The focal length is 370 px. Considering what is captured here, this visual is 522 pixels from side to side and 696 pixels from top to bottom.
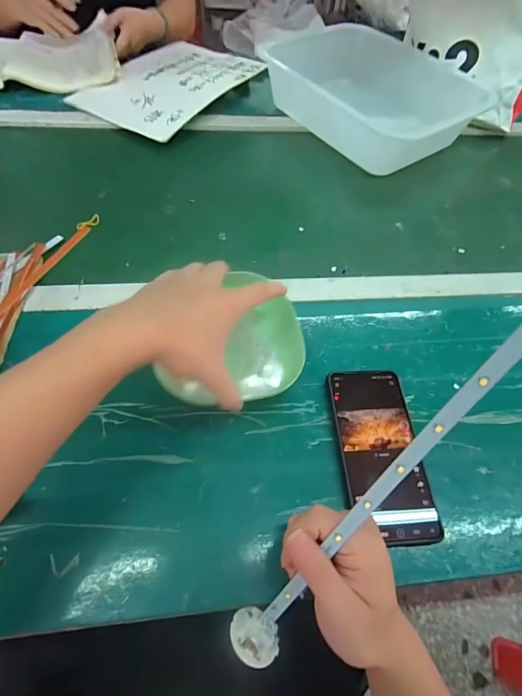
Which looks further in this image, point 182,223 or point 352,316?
point 182,223

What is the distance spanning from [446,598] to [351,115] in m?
1.142

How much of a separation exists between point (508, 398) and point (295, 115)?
0.641m

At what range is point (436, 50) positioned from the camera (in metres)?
0.733

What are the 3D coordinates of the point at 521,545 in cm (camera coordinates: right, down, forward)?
(22.9, 17.3, 32.4)

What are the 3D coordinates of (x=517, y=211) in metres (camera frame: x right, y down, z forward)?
(0.434, -0.231, 0.625)

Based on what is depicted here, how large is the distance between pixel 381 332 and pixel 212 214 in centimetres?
31.1

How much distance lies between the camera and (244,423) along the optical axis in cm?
36.8

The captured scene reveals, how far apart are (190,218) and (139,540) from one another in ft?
1.428

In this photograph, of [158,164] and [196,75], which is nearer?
[158,164]

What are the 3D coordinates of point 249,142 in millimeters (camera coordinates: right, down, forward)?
(-22, -380, 683)

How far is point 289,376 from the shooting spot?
0.359 meters

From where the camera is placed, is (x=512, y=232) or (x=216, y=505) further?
(x=512, y=232)

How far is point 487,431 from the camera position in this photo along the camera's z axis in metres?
0.377

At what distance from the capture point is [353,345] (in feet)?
1.399

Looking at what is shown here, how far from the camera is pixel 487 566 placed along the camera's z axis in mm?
314

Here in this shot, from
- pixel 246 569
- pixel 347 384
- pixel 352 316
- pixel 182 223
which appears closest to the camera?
pixel 246 569

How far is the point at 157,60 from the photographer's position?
2.685 ft

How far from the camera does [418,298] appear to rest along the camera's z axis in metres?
0.478

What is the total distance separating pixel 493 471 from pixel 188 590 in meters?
0.300

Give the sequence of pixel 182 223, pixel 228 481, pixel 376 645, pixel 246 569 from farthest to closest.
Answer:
pixel 182 223, pixel 228 481, pixel 246 569, pixel 376 645

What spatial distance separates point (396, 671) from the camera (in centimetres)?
24.2

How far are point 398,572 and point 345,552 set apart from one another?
10.6 centimetres
